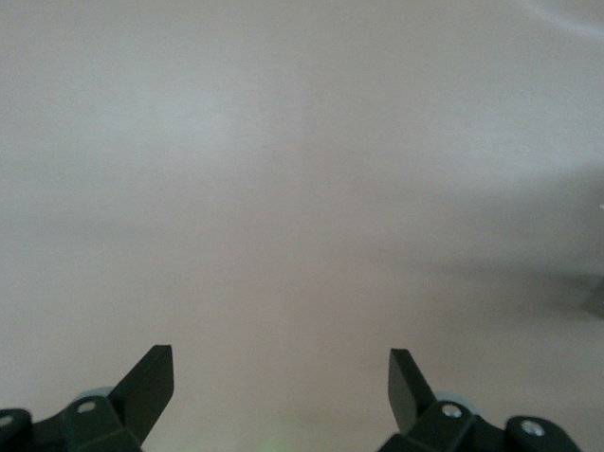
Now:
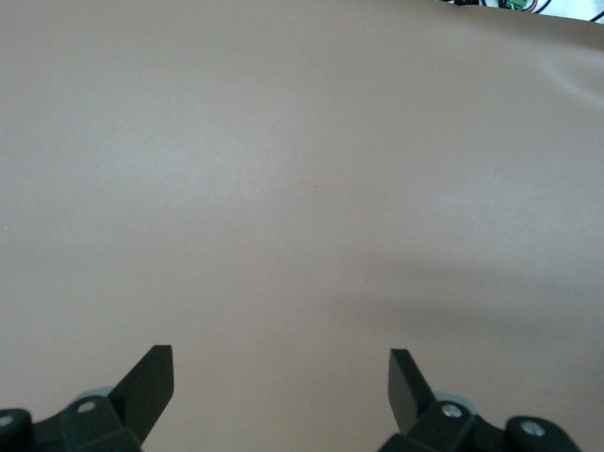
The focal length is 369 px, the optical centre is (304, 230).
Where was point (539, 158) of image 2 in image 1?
[504, 96]
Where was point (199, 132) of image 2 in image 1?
[133, 96]
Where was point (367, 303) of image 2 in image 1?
[324, 263]
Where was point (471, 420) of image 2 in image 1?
on the gripper
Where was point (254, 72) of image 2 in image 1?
[182, 23]
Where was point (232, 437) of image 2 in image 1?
[205, 394]
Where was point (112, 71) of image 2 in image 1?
[30, 34]
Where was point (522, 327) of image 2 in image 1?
[486, 278]
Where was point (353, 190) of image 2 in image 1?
[300, 147]
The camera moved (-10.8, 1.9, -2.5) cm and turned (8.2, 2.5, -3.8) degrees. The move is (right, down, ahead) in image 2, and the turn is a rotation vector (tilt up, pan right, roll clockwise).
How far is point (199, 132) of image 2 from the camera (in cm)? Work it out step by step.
In image 1: (133, 96)
Lens distortion: small
With the camera's turn undone = (133, 96) rotated by (-8.2, -2.5, 3.8) degrees = (128, 140)
Parallax in x = 128 - 199 = -71 px
Pixels from centre = 128 - 304 = -176 px
Depth = (focal length * move right - pixels from centre * move ahead) / parallax = (369 * (-10.8) - (-176) * (-2.5)) / (-71) = (-3985.2 - 440) / (-71) = -4425.2 / (-71) = 62.3 cm
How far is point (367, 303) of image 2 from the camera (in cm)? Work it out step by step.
In image 1: (324, 263)
Lens distortion: small
With the camera's turn undone = (324, 263) rotated by (-8.2, -2.5, 3.8) degrees = (304, 318)
Parallax in x = 304 - 367 = -63 px
Pixels from centre = 304 - 304 = 0 px
Depth = (focal length * move right - pixels from centre * move ahead) / parallax = (369 * (-10.8) - 0 * (-2.5)) / (-63) = (-3985.2 - 0) / (-63) = -3985.2 / (-63) = 63.3 cm
